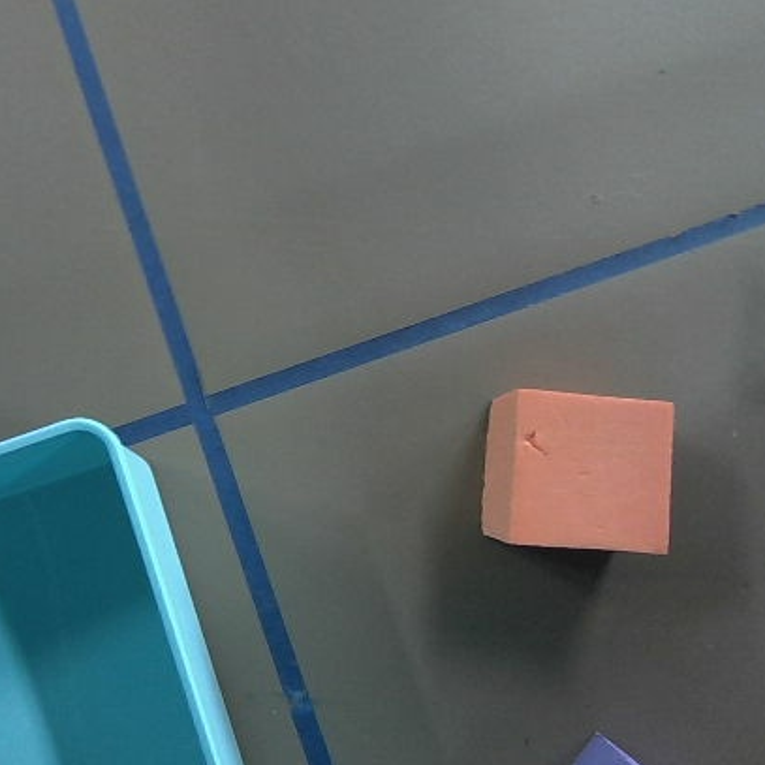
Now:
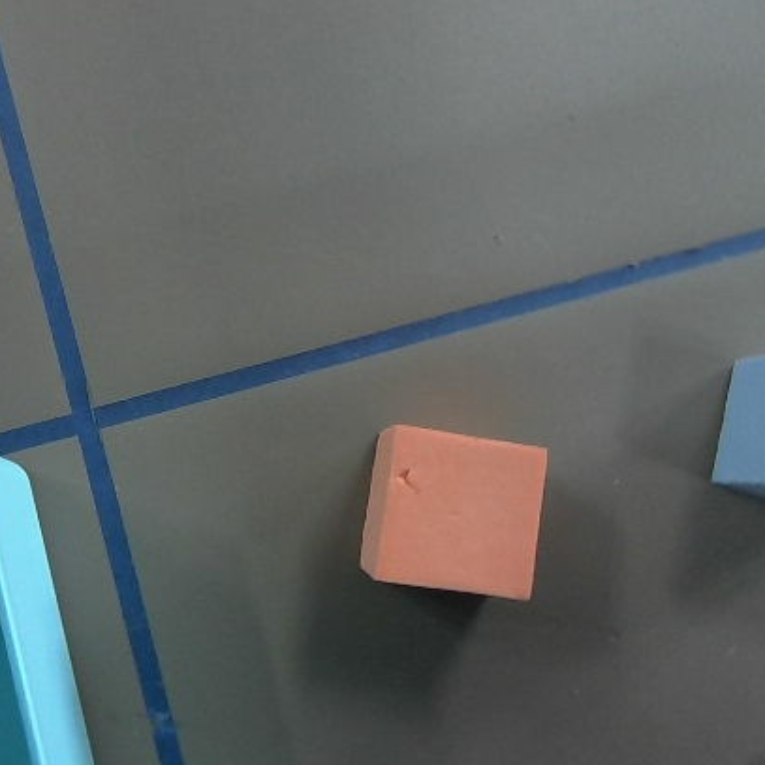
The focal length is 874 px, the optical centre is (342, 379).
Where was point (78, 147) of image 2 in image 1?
[171, 140]
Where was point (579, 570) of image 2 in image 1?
[704, 525]
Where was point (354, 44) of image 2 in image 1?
[434, 13]
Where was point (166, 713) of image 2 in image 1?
[302, 691]
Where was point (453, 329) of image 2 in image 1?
[557, 292]
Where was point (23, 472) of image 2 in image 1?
[145, 463]
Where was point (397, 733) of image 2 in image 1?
[533, 699]
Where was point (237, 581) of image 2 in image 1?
[362, 557]
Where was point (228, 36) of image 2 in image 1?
[309, 17]
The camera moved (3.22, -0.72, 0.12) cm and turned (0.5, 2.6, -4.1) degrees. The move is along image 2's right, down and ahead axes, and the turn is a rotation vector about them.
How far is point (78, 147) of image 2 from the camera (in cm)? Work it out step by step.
In image 1: (171, 140)
Lens distortion: small
Corrected for the turn = (171, 140) rotated by (-0.5, -2.6, 4.1) degrees = (147, 133)
Disparity in x = 147 − 78 = 69 px
Pixels from centre = 147 − 342 = -195 px
Depth = (focal length × move right − pixels from centre × move ahead) ÷ disparity = (874 × 3.22 − (-195) × 0.12) ÷ 69 = (2814.28 − (-23.4)) ÷ 69 = 2837.68 ÷ 69 = 41.1 cm
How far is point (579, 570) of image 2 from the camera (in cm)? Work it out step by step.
In image 1: (704, 525)
Lens distortion: small
Corrected for the turn = (704, 525) rotated by (-0.5, -2.6, 4.1) degrees = (648, 554)
Disparity in x = 648 − 579 = 69 px
Pixels from centre = 648 − 342 = 306 px
Depth = (focal length × move right − pixels from centre × move ahead) ÷ disparity = (874 × 3.22 − 306 × 0.12) ÷ 69 = (2814.28 − 36.72) ÷ 69 = 2777.56 ÷ 69 = 40.3 cm
